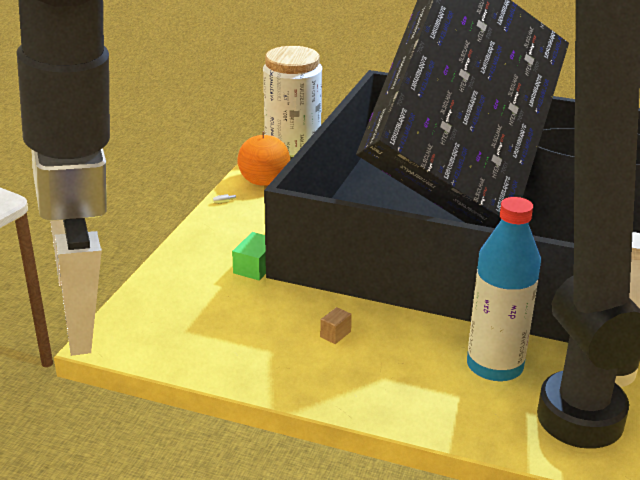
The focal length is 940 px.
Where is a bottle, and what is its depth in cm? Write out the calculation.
Pixel: (504, 295)
Endpoints: (475, 284), (535, 293)
Span in the image = sqrt((535 - 475)**2 + (293 - 284)**2) = 61 px
Actual span ~ 5.8 cm
Depth = focal length * actual span / span in the image = 940 * 5.8 / 61 = 89.4 cm
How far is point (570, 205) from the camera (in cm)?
108.0
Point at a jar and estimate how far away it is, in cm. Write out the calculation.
Pixel: (292, 95)
Endpoints: (264, 101), (320, 101)
Span in the image = 320 - 264 = 56 px
Actual span ~ 8.2 cm
Depth = focal length * actual span / span in the image = 940 * 8.2 / 56 = 137.6 cm
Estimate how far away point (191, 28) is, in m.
4.466
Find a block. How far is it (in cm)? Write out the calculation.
Pixel: (250, 257)
Endpoints: (249, 235), (249, 277)
Span in the image = 277 - 235 = 42 px
Actual span ~ 5.4 cm
Depth = focal length * actual span / span in the image = 940 * 5.4 / 42 = 120.9 cm
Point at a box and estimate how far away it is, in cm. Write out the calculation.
Pixel: (465, 105)
Endpoints: (389, 72), (541, 132)
Span in the image = sqrt((541 - 389)**2 + (132 - 72)**2) = 163 px
Actual span ~ 19.7 cm
Depth = focal length * actual span / span in the image = 940 * 19.7 / 163 = 113.6 cm
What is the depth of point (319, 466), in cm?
203.3
